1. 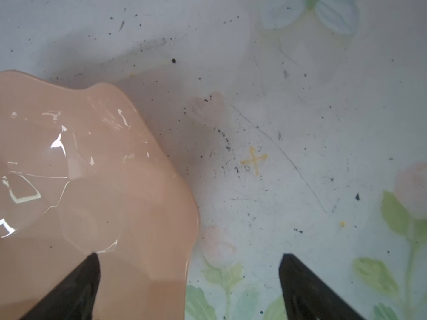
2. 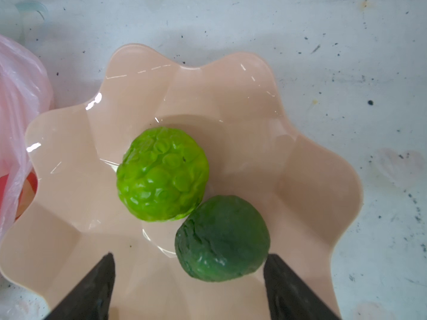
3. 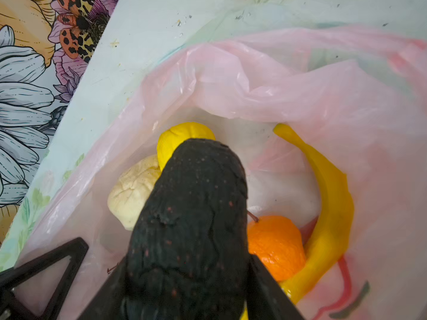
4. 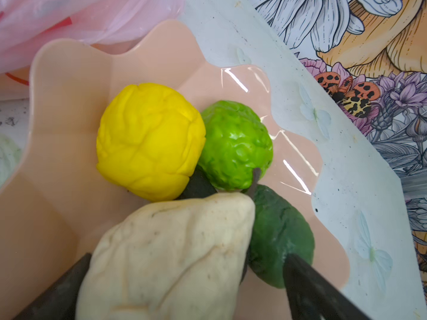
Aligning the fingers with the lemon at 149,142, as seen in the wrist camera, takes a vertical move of 0.044 m up.
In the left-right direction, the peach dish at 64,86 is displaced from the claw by 0.069 m to the left.
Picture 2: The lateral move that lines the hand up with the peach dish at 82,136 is 0.095 m to the left.
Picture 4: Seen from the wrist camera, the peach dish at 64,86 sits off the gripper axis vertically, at 0.068 m up.
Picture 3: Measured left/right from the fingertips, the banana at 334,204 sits 0.116 m to the right.
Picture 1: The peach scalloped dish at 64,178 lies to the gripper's left.
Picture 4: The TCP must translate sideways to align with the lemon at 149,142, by 0.020 m to the left.
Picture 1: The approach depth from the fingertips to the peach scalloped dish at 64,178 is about 0.122 m.
